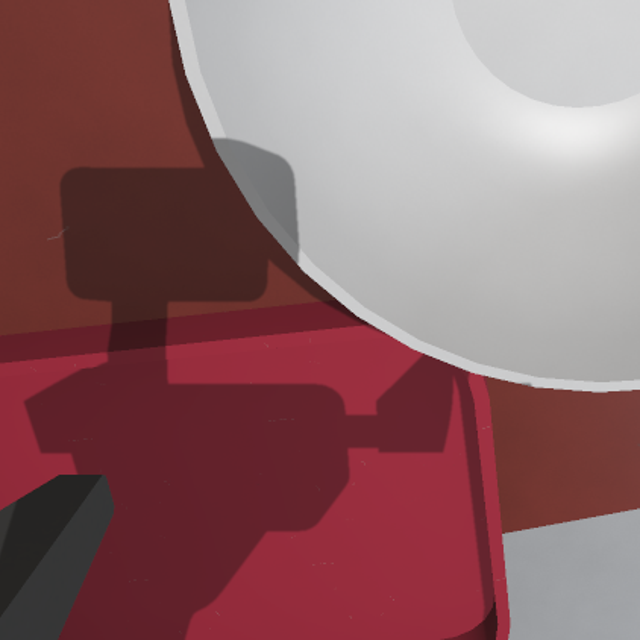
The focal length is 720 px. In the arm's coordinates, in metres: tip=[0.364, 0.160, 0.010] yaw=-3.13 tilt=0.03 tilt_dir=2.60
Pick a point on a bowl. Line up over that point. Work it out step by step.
Bowl: pixel (566, 125)
Where the gripper would land: (413, 210)
Error right in the picture: about 0.044 m
Error up in the picture: about 0.015 m
Picture right, in the arm's axes = (cos(yaw), sin(yaw)) = (cos(-3.13), sin(-3.13)) = (-1.000, -0.012)
Picture up, in the arm's axes = (-sin(yaw), cos(yaw)) = (0.012, -1.000)
Move = error right * picture right + error up * picture up = 0.044 * (-1.000, -0.012) + 0.015 * (0.012, -1.000) = (-0.044, -0.016) m
Goal = tip + move = (0.364, 0.160) + (-0.044, -0.016) = (0.320, 0.144) m
Length of the move = sqrt((-0.044)^2 + (-0.016)^2) = 0.047 m
Lined up before moving (within 0.02 m)? 0.047 >= 0.02, so no
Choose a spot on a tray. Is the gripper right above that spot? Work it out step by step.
Tray: pixel (243, 473)
Where the gripper would land: (413, 210)
Error right in the picture: about -0.066 m
Error up in the picture: about -0.119 m
Picture right, in the arm's axes = (cos(yaw), sin(yaw)) = (cos(-3.13), sin(-3.13)) = (-1.000, -0.012)
Picture up, in the arm's axes = (-sin(yaw), cos(yaw)) = (0.012, -1.000)
Move = error right * picture right + error up * picture up = -0.066 * (-1.000, -0.012) + (-0.119) * (0.012, -1.000) = (0.065, 0.120) m
Goal = tip + move = (0.364, 0.160) + (0.065, 0.120) = (0.429, 0.280) m
Length of the move = sqrt(0.065^2 + 0.120^2) = 0.136 m
Lined up (within 0.02 m)? 0.136 >= 0.02, so no
